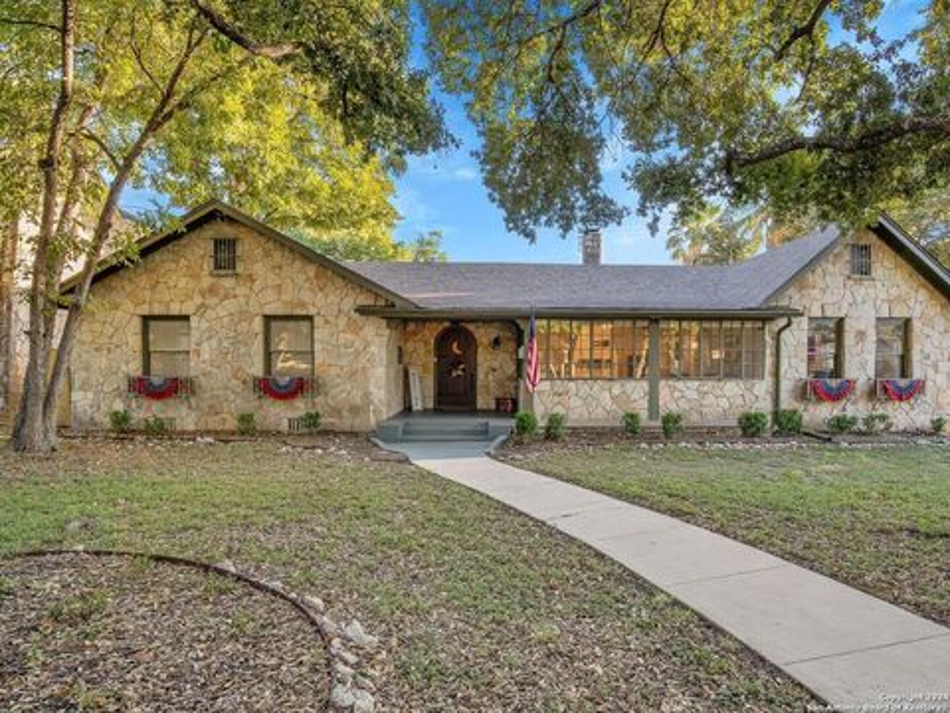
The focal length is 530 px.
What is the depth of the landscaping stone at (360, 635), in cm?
310.2
